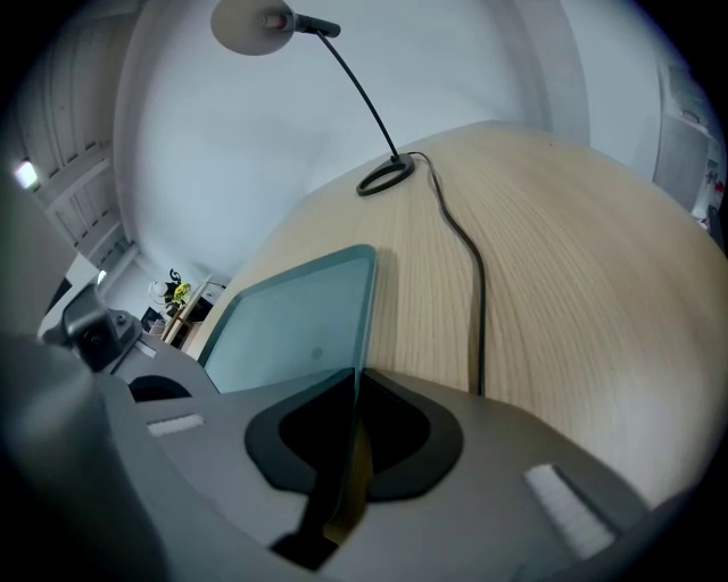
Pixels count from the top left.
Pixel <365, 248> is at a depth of 0.186 meters.
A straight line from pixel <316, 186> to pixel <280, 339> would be 0.894 meters long.
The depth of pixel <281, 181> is 0.808 meters.
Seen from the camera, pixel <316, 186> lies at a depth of 0.820 meters.
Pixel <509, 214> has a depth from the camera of 0.138 meters.
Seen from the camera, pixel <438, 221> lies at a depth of 0.184 meters.
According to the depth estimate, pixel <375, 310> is 0.148 meters from the camera.
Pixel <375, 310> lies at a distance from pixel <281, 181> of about 1.014 meters.
